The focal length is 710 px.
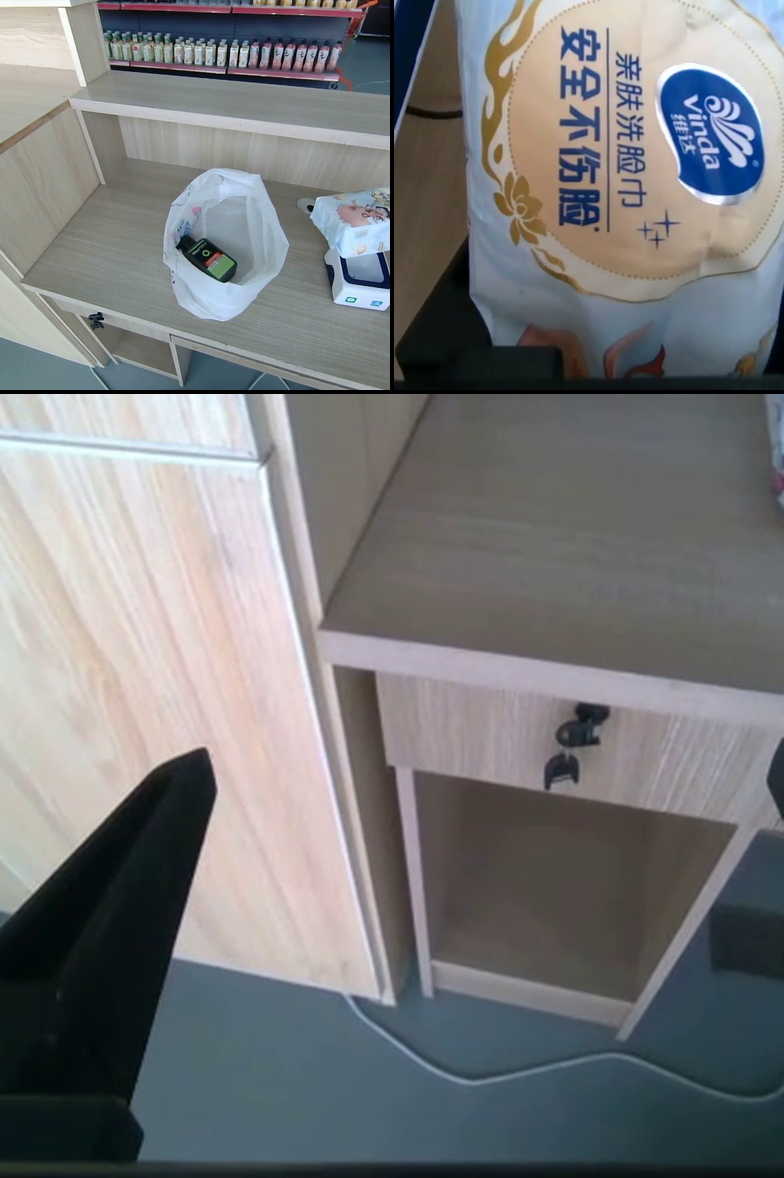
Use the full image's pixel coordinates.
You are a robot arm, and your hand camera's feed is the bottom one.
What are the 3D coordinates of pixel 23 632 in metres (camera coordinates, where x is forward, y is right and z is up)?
(0.511, -0.250, 0.104)

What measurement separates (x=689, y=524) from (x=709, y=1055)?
29.05 inches

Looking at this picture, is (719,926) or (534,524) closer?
(534,524)

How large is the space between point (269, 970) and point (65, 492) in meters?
0.64

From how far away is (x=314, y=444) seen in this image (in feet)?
1.31

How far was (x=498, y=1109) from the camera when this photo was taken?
922mm

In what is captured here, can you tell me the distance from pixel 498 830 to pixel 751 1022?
43.4 cm

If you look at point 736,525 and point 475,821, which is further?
point 475,821

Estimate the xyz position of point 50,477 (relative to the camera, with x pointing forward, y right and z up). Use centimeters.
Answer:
(40.4, -18.2, 16.6)

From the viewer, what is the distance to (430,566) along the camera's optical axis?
0.48 meters

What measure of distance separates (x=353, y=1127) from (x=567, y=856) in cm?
44.4

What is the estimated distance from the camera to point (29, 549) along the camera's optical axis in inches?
17.70

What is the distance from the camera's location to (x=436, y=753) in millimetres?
537

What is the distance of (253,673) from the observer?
0.49 meters

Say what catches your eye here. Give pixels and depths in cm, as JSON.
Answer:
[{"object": "grey floor", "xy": [382, 1091], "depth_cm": 94.0}]

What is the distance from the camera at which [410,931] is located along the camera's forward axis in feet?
3.02

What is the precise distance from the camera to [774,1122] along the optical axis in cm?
90.2

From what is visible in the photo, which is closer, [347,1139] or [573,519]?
[573,519]
